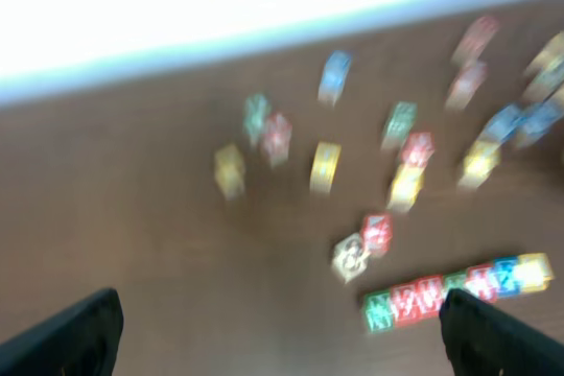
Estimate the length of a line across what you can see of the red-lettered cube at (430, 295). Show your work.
Physical size ≈ 4.4 cm
Opposite edges: (428, 277), (434, 316)
Size in pixels = √((434 − 428)² + (316 − 277)²) = 39 px
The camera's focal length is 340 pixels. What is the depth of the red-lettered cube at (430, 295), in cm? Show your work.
Depth = focal length × physical size ÷ size in pixels = 340 × 4.4 ÷ 39 = 38.4 cm
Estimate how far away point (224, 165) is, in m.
0.451
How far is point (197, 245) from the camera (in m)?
0.437
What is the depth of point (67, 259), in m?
0.438
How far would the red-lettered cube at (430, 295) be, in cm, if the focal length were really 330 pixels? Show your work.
Depth = focal length × physical size ÷ size in pixels = 330 × 4.4 ÷ 39 = 37.2 cm
